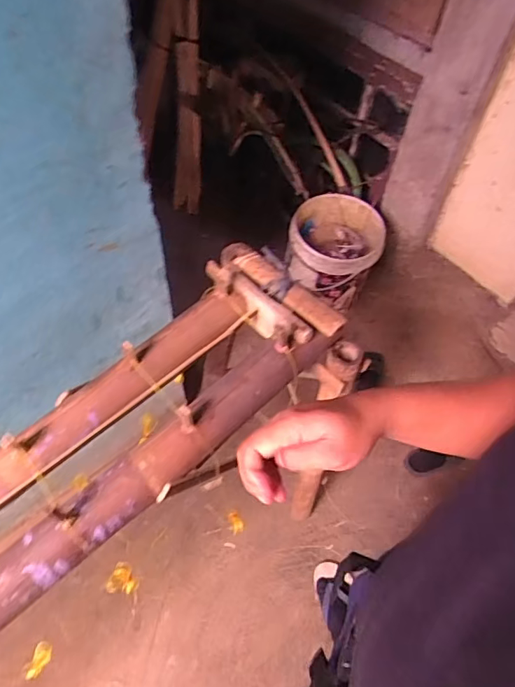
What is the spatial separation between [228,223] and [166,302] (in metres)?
1.206

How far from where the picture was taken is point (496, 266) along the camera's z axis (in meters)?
1.889

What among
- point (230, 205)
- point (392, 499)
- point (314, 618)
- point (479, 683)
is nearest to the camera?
point (479, 683)

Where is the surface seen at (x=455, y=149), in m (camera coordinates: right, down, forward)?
(0.637, -0.623, 1.588)

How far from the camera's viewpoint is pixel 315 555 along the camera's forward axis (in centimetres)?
146.2

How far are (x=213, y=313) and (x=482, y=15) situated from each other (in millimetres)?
1089

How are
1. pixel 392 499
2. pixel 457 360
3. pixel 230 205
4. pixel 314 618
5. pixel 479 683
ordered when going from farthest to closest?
pixel 230 205 → pixel 457 360 → pixel 392 499 → pixel 314 618 → pixel 479 683

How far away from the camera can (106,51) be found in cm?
63.9

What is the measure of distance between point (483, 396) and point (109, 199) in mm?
650

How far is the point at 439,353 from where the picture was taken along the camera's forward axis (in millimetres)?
1880

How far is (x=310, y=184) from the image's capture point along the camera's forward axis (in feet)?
6.377

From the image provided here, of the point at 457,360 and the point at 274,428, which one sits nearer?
the point at 274,428

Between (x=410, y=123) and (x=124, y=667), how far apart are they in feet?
5.849

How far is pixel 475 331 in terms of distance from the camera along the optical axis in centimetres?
193.3

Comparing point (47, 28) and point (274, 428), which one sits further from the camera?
point (47, 28)

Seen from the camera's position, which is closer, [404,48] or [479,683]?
[479,683]

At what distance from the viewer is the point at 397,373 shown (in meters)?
1.796

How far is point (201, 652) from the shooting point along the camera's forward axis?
131.6cm

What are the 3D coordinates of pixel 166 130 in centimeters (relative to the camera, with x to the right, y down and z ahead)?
(-35.9, -83.8, 194.6)

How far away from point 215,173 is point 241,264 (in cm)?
143.1

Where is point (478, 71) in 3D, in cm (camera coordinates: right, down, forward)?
(61.5, -75.9, 137.8)

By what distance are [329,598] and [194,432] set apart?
3.118 feet

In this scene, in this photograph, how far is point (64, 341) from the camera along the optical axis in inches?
39.55
